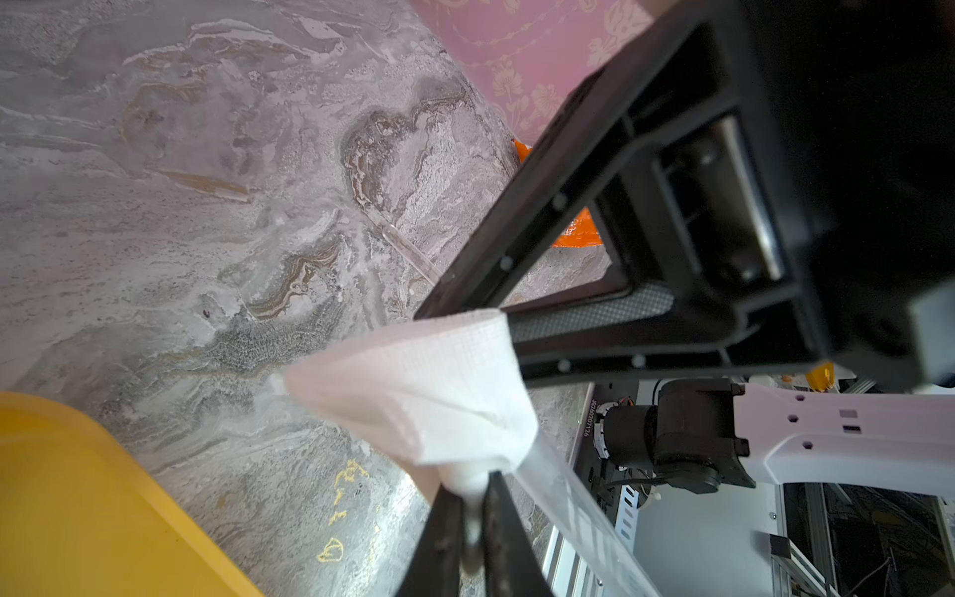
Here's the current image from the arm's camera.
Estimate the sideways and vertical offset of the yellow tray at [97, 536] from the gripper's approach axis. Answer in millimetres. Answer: Left 186mm, then down 87mm.
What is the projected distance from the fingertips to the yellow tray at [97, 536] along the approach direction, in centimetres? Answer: Approximately 3.5cm.
